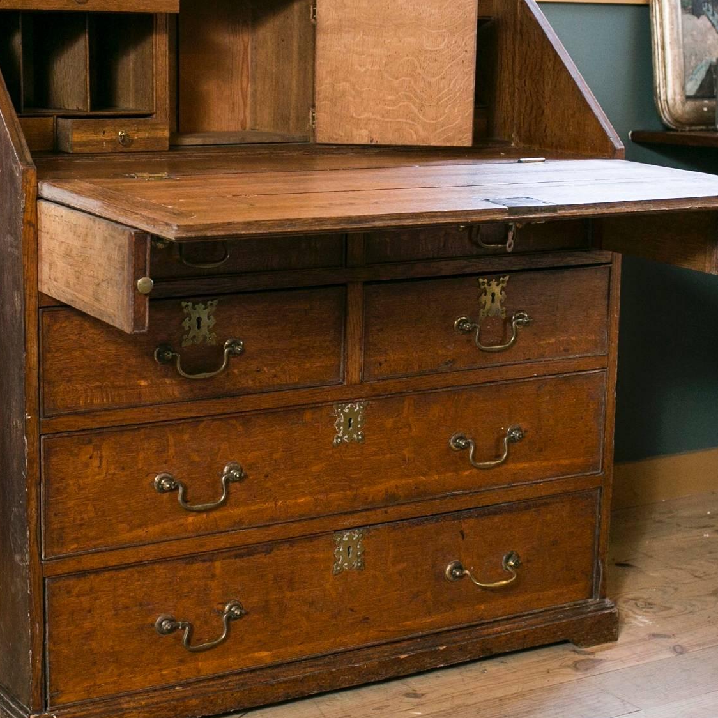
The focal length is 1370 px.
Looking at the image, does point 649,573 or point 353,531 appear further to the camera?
point 649,573

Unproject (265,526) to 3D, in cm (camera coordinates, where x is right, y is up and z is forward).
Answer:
(-16, -28, 230)

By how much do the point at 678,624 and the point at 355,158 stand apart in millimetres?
1156

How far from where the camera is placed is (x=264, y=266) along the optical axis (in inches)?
86.9

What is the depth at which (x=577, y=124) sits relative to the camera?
264 cm

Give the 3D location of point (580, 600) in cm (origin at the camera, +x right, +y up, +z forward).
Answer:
(43, -47, 269)

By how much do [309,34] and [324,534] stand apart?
99cm

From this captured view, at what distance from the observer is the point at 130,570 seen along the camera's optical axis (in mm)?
2196

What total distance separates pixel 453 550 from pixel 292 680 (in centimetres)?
38

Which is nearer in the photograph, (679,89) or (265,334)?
(265,334)

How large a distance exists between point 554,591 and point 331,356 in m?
0.71

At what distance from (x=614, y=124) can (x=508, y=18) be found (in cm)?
63

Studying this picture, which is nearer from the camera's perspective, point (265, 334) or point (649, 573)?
point (265, 334)

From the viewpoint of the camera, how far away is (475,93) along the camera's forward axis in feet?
9.39

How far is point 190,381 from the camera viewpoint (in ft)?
7.16

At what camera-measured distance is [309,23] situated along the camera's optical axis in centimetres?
267

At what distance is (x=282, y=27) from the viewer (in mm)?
2737

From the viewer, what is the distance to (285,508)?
2.31m

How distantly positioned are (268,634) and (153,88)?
3.25 ft

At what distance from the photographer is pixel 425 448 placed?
2.43m

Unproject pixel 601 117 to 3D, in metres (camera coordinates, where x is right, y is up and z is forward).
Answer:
(0.46, 0.46, 2.58)
